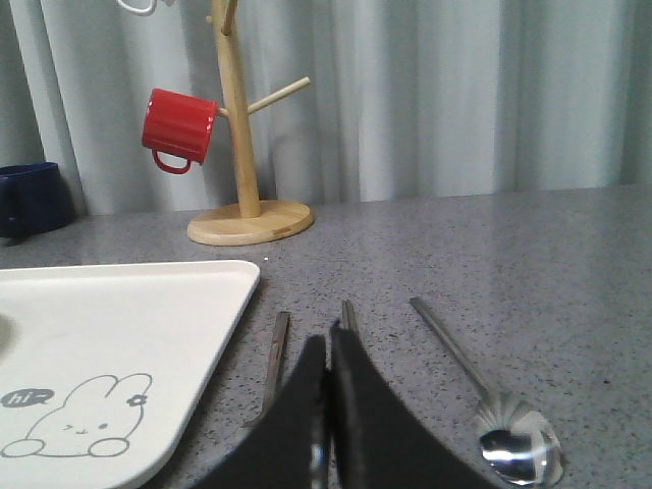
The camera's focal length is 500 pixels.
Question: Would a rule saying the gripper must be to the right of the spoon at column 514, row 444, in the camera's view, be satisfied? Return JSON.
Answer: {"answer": "no"}

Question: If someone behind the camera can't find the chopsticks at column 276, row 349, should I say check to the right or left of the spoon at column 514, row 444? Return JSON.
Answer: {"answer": "left"}

